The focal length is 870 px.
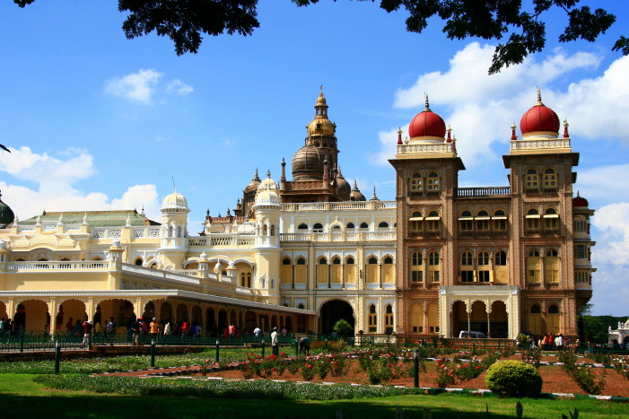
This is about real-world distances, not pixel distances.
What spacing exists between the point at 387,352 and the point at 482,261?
29447 millimetres

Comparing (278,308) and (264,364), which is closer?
(264,364)

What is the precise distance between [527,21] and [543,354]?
28487mm

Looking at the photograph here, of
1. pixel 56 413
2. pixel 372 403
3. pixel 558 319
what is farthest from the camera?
pixel 558 319

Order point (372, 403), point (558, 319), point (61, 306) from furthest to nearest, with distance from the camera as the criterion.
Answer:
point (558, 319), point (61, 306), point (372, 403)

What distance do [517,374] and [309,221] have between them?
4977cm

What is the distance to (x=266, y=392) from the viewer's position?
17.0 m

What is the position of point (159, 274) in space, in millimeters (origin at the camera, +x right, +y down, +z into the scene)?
(-8868, 3692, 49441)

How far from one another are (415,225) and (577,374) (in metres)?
39.2

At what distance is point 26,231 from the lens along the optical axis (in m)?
64.7

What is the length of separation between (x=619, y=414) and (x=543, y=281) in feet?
139

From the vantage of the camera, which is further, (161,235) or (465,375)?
(161,235)

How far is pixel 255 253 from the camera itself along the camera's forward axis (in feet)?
207

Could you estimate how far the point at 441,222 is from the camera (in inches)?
2333

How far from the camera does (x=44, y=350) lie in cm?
2778

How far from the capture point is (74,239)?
63.3m

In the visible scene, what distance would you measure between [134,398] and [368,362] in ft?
30.8

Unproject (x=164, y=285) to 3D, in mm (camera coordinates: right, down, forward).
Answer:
(-8518, 4336, 49206)

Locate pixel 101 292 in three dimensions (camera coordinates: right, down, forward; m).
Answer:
(-10.56, 4.15, 42.95)

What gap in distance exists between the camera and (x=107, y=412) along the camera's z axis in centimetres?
1304

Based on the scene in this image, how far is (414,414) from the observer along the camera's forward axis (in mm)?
13400

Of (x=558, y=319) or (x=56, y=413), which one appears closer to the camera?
(x=56, y=413)

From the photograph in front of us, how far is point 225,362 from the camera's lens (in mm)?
25835
